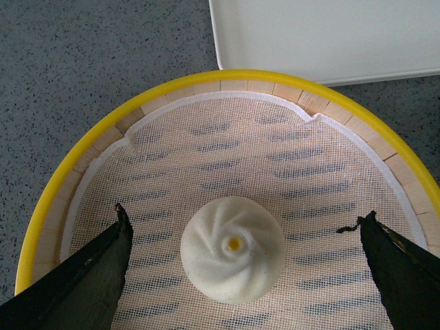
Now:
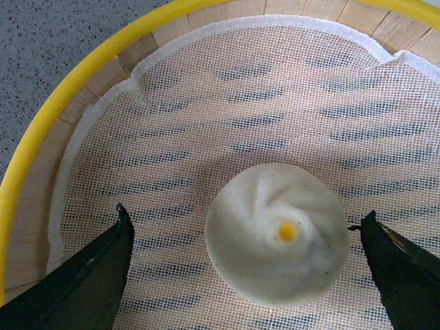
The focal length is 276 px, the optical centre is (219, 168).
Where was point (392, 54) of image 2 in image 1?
[312, 116]
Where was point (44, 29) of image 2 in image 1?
[55, 96]
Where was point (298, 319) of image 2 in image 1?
[254, 317]
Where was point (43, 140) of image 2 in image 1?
[61, 185]
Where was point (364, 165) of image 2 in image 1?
[300, 195]
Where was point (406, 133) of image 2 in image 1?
[330, 170]
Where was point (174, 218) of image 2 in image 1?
[157, 242]
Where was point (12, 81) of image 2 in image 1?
[27, 137]
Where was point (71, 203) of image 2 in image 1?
[78, 233]
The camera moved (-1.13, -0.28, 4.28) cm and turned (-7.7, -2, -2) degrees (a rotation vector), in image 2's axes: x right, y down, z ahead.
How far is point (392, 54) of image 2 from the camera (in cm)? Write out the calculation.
In image 1: (312, 116)
Lens distortion: small
Without the rotation = (312, 116) rotated by (7.7, 2, 2) degrees = (329, 79)
Shift in x = 329 - 392 = -63 px
Pixels from centre = 329 - 219 = 110 px
Depth = (focal length * move right - pixels from centre * move ahead) / shift = (276 * (-1.13) - 110 * 4.28) / (-63) = (-311.88 - 470.8) / (-63) = -782.68 / (-63) = 12.4 cm
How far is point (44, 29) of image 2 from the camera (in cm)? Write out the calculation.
In image 1: (55, 96)
Lens distortion: small
Without the rotation = (55, 96) rotated by (7.7, 2, 2) degrees = (64, 51)
Shift in y = 51 - 29 = 22 px
Pixels from centre = 51 - 168 = -117 px
Depth = (focal length * move down - pixels from centre * move ahead) / shift = (276 * (-0.28) - (-117) * 4.28) / 22 = (-77.28 - (-500.76)) / 22 = 423.48 / 22 = 19.2 cm
